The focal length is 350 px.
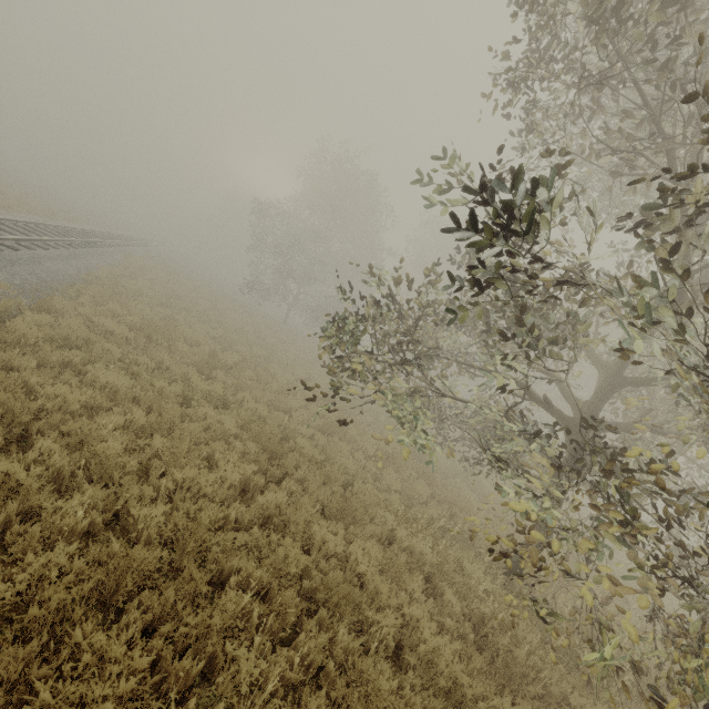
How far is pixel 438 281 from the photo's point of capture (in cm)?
744

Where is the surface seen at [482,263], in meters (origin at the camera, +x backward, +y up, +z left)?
(-3.58, 0.92, -1.29)

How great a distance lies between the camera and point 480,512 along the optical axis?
11742 millimetres

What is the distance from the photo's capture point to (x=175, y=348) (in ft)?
37.4

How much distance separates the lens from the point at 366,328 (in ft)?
25.1

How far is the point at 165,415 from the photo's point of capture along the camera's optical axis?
22.8 feet

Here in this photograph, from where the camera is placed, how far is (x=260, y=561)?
4895mm

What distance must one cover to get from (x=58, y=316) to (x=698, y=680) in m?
12.9

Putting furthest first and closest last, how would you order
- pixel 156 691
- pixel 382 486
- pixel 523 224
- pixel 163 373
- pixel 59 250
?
1. pixel 59 250
2. pixel 382 486
3. pixel 163 373
4. pixel 156 691
5. pixel 523 224

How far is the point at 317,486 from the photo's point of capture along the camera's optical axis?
7.91 m

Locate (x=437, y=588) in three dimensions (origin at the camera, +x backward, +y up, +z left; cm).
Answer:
(-681, -450, -159)

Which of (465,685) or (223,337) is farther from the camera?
(223,337)

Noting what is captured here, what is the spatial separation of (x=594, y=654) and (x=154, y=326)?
554 inches

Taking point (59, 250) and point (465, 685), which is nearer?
point (465, 685)

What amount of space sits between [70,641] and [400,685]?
367 centimetres

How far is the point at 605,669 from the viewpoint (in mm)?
4082

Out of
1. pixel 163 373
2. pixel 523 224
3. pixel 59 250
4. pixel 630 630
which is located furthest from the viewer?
pixel 59 250

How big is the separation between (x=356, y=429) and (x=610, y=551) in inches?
371

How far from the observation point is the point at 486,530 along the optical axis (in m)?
5.28

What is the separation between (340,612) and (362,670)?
0.64m
